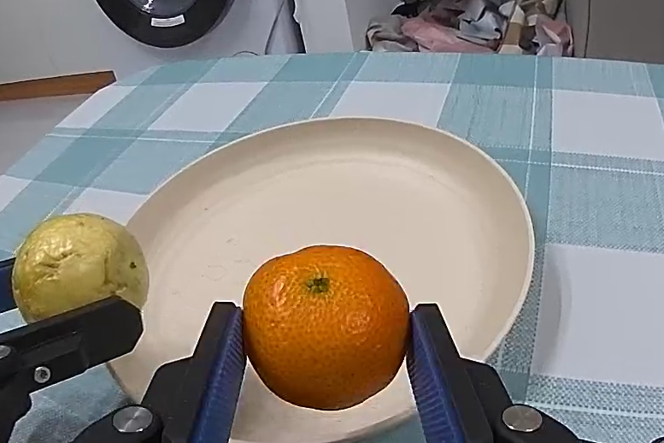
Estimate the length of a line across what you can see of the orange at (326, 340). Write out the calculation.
Physical span ≈ 3.9 cm
Opposite edges: (326, 245), (326, 409)
Span in pixels = 409 − 245 = 164 px
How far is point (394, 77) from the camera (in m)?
0.40
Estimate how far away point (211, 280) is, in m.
0.25
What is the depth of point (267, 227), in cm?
27.4
